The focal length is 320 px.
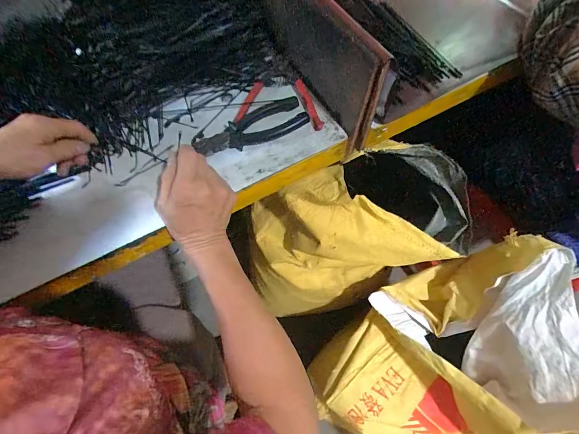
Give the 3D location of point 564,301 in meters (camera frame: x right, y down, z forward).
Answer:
(0.373, 0.114, 0.438)

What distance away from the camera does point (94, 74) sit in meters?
0.417

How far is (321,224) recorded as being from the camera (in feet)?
1.775

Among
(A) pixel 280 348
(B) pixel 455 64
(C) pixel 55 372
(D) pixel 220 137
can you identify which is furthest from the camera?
(B) pixel 455 64

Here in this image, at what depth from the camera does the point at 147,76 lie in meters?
0.429

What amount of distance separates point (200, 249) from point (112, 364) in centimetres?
14.1

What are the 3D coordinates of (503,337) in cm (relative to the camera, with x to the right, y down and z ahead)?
(32.8, 18.5, 49.5)

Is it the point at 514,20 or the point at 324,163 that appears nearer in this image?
the point at 324,163

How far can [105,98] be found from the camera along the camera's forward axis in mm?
423

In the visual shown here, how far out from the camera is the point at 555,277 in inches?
17.95

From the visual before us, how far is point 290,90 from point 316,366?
0.760 metres

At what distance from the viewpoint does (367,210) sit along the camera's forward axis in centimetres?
52.2

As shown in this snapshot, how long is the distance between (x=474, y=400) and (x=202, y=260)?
43.4 cm

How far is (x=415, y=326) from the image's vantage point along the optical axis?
62.4cm

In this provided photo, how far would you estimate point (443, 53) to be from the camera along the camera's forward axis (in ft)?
1.585

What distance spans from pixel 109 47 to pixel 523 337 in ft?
2.292

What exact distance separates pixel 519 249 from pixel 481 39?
1.112 feet

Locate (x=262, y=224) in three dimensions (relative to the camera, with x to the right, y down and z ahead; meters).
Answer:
(-0.056, 0.015, 0.662)

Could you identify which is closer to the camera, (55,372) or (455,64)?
(55,372)

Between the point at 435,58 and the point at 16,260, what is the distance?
0.584 m

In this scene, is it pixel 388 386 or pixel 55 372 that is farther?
pixel 388 386

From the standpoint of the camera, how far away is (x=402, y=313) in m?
0.630

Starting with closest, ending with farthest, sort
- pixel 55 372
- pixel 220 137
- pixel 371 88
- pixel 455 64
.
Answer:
pixel 55 372 < pixel 371 88 < pixel 220 137 < pixel 455 64
